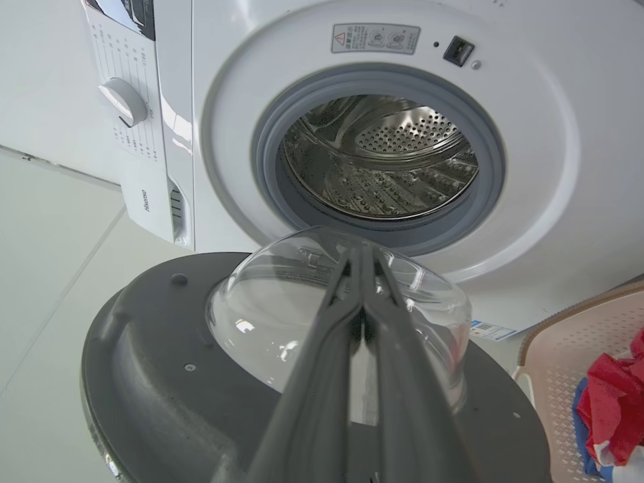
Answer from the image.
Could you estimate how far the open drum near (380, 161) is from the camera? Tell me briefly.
The depth of the open drum near (380, 161) is 839 millimeters.
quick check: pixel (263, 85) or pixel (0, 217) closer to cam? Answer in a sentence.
Weighing pixel (263, 85) against pixel (0, 217) for camera distance, the nearer is pixel (263, 85).
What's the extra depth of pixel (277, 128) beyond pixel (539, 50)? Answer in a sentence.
Along the viewing axis, pixel (277, 128) lies beyond pixel (539, 50) by 148 millimeters.
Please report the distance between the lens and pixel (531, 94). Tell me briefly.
Pixel (531, 94) has a depth from the camera of 307 millimeters.
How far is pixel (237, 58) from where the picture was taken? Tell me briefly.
The image puts pixel (237, 58) at a depth of 343 millimeters.
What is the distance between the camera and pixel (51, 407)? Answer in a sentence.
In this image, the depth of pixel (51, 407) is roughly 852 millimeters.
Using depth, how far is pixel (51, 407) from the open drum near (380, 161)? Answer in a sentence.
The estimated distance from the open drum near (380, 161) to pixel (51, 407) is 1014 millimeters.
